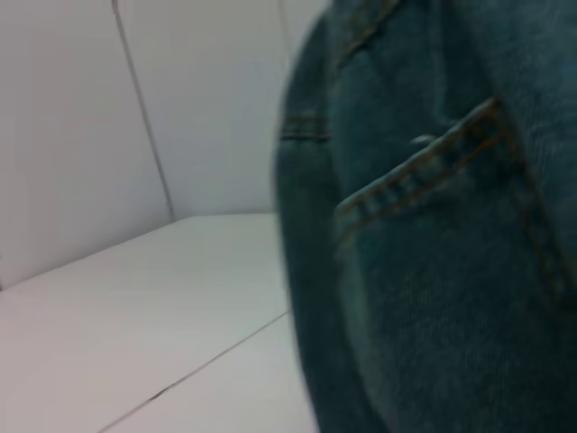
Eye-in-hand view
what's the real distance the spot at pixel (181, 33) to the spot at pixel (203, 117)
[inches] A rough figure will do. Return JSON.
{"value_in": 6}
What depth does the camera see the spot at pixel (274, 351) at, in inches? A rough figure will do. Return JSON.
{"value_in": 18}
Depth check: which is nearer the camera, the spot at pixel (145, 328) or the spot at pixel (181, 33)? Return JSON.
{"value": "spot at pixel (145, 328)"}
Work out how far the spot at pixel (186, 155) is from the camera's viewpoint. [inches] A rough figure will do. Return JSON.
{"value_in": 43}
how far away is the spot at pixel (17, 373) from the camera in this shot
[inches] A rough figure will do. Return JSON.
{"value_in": 21}
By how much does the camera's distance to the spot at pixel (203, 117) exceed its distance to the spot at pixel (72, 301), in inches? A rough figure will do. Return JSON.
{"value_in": 11}
